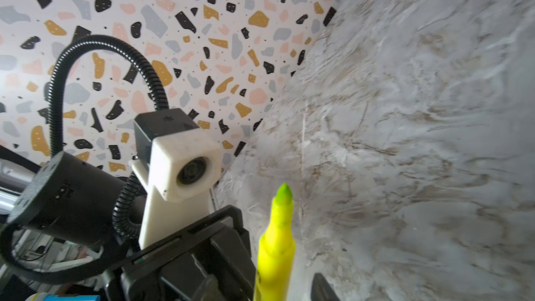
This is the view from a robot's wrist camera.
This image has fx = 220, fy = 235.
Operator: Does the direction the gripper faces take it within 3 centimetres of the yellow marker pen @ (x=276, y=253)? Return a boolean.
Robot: true
